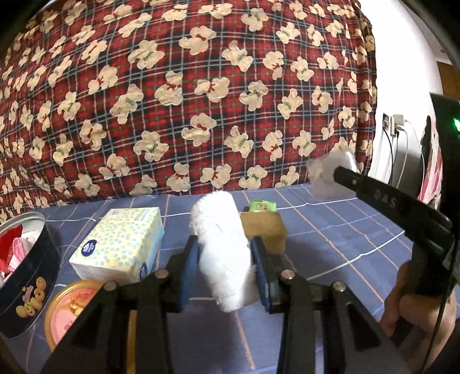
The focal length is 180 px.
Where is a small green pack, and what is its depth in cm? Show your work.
Pixel: (262, 206)
Edge pixels: (249, 206), (276, 206)
Apparent size = 276 − 249 = 27 px
Physical size ≈ 5.1 cm
Distance = focal length × physical size ÷ apparent size = 180 × 5.1 ÷ 27 = 34.0 cm
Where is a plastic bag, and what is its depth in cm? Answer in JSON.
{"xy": [325, 175], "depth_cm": 18.0}
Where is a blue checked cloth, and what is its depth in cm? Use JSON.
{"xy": [330, 253], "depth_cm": 22.7}
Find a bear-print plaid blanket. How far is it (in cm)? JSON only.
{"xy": [187, 100], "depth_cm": 31.9}
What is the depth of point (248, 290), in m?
0.09
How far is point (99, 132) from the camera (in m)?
0.29
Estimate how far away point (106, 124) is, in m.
0.29
